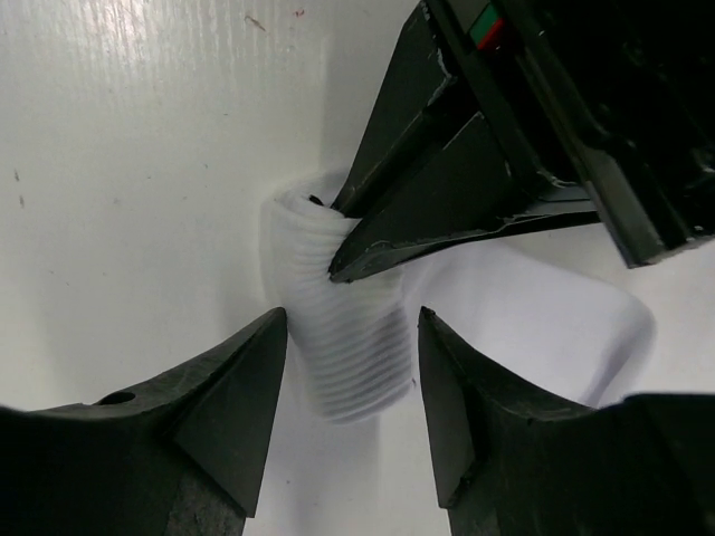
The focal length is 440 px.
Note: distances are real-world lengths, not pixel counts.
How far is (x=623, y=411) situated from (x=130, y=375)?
16.9 cm

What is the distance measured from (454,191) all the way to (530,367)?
14.2 centimetres

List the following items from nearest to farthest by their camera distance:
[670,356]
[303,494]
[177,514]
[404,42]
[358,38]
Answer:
1. [177,514]
2. [404,42]
3. [358,38]
4. [303,494]
5. [670,356]

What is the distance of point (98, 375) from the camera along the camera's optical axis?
15.9 cm

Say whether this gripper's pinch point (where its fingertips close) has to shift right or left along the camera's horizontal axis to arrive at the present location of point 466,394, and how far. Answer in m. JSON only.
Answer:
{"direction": "right", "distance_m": 0.024}

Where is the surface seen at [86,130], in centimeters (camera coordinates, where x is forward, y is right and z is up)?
(13.6, -8.8, 4.2)

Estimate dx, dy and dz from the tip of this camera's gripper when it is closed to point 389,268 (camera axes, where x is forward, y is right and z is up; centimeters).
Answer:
(1.0, 1.4, 1.7)

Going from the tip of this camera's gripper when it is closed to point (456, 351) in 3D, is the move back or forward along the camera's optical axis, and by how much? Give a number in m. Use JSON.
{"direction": "back", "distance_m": 0.044}

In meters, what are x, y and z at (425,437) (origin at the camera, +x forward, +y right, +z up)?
(0.202, 0.027, -0.079)

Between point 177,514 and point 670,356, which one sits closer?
point 177,514

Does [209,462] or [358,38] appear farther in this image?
[358,38]

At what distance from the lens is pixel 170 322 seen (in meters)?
0.159

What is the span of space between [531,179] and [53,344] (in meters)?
0.164

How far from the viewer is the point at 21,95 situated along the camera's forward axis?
0.425 feet

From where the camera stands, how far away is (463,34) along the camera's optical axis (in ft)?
0.281

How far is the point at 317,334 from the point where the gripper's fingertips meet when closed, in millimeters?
17

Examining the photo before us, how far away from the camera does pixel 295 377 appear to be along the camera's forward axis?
0.584ft

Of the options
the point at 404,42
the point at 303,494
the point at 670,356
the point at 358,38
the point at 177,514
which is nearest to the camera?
the point at 177,514

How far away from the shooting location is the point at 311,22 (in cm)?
14.2

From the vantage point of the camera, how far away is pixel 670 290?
0.695ft

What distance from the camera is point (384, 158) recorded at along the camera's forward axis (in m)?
0.112

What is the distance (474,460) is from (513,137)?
0.054 metres

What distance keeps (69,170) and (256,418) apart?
100 millimetres

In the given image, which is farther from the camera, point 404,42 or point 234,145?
point 234,145

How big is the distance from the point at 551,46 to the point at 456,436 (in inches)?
2.68

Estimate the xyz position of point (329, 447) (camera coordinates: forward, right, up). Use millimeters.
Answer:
(191, -16, -79)

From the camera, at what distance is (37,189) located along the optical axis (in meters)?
0.137
